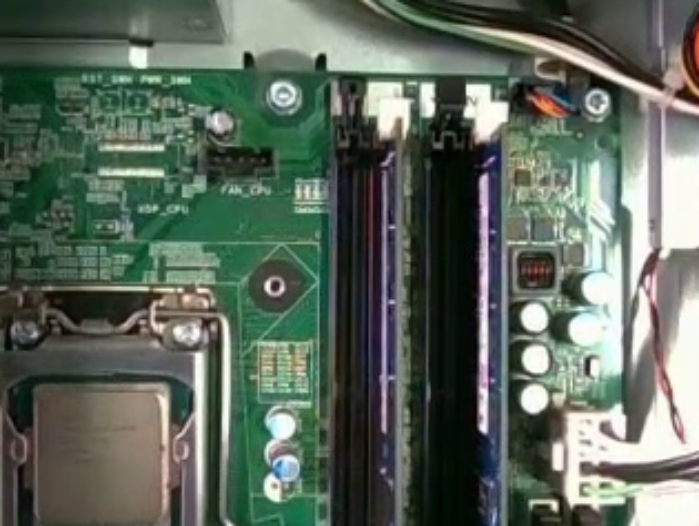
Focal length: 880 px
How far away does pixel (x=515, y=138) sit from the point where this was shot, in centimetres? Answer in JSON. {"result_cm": 20.6}
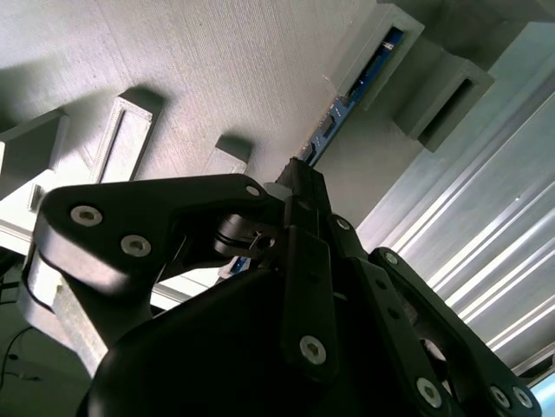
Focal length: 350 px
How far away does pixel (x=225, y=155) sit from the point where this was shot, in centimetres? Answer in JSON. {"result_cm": 16.2}
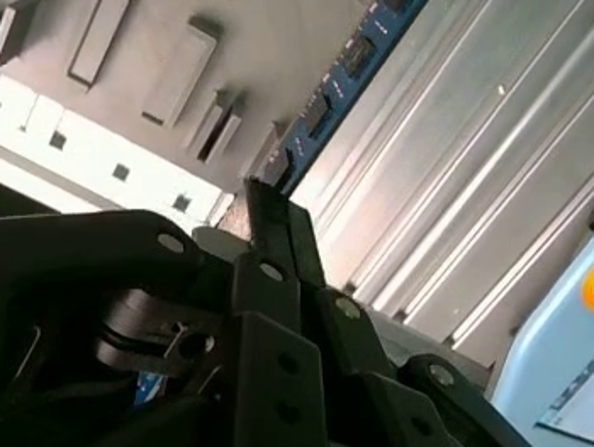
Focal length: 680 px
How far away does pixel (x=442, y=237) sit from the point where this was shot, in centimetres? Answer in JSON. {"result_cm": 41.6}
